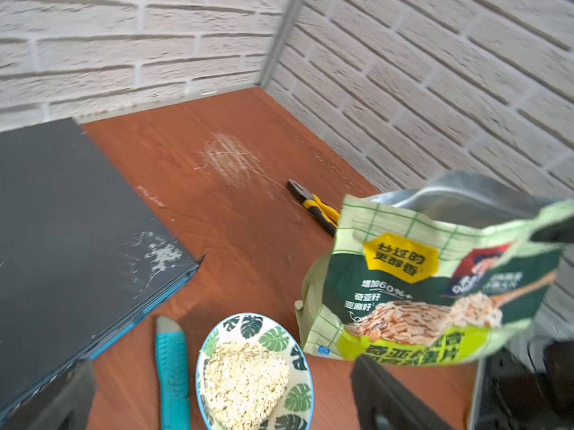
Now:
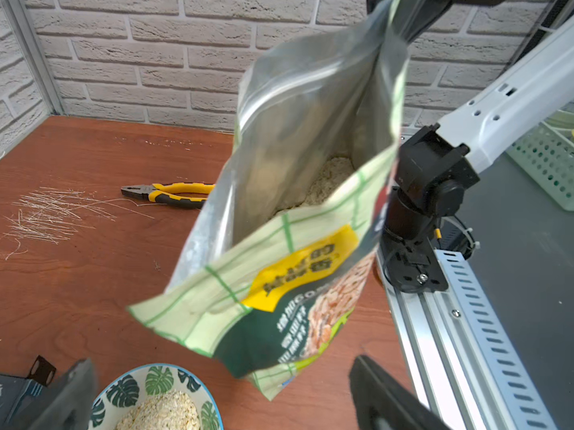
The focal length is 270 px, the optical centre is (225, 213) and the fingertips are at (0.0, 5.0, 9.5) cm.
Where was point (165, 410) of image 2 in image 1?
[270, 362]
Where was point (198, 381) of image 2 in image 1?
[306, 365]
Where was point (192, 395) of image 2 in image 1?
[292, 370]
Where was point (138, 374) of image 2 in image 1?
[266, 322]
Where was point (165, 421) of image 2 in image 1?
[268, 369]
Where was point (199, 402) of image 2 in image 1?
[296, 379]
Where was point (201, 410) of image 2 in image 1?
[294, 385]
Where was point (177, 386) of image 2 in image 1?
[284, 354]
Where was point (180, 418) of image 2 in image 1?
[275, 377]
